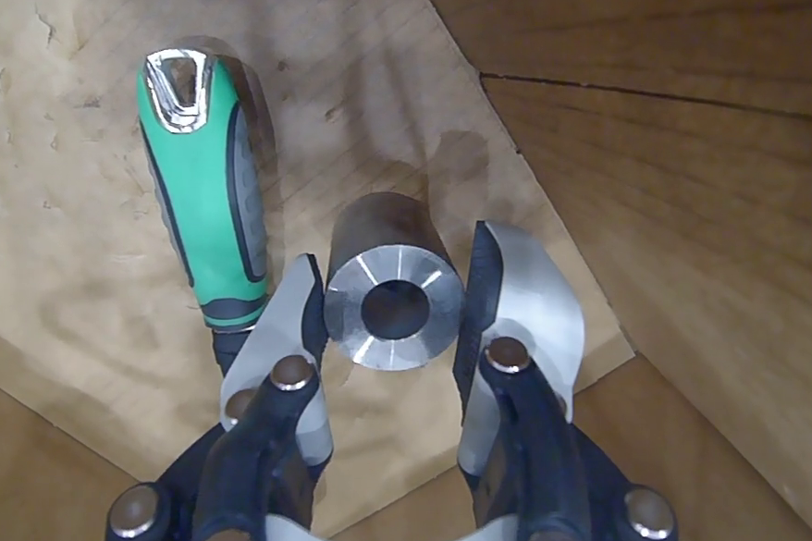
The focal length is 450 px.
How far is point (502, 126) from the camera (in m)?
0.157
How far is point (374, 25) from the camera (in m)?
0.138
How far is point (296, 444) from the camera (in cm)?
8.0
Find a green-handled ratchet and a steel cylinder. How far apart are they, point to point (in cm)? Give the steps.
Green-handled ratchet: at (209, 196), depth ≈ 12.6 cm
Steel cylinder: at (391, 306), depth ≈ 10.9 cm
Gap in the image plane ≈ 5.9 cm
Depth gap = 12.6 − 10.9 = 1.7 cm
Straight-line distance = √(gap in the image plane² + depth gap²) = √(5.9² + 1.7²) = 6.1 cm
